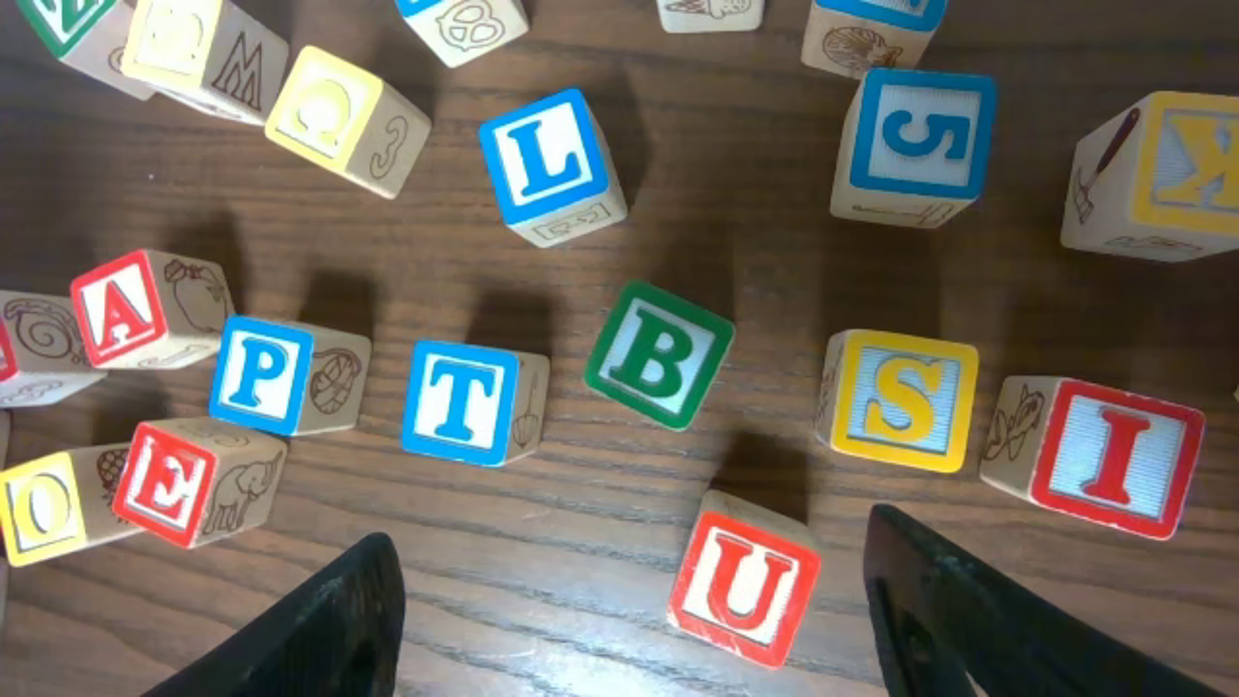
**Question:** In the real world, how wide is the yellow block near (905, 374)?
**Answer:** 0.030 meters

